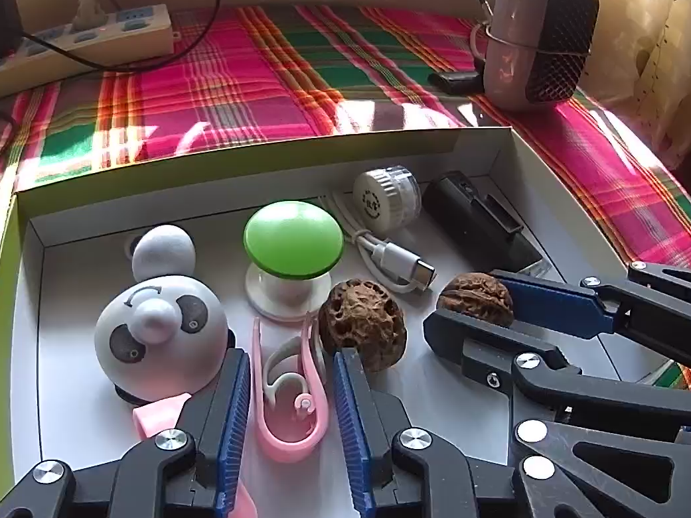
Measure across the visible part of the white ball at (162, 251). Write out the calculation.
Real span ≈ 2.3 cm
Endpoints: (131, 255), (194, 248)
Span in the image = √((194 - 131)² + (255 - 248)²) = 63 px
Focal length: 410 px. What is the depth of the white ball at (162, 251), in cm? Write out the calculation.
Depth = focal length × real span / span in the image = 410 × 2.3 / 63 = 15.0 cm
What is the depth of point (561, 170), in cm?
23.5
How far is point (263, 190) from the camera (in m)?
0.17
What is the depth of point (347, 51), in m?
0.31
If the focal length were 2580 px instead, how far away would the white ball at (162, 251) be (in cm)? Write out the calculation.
Depth = focal length × real span / span in the image = 2580 × 2.3 / 63 = 94.2 cm
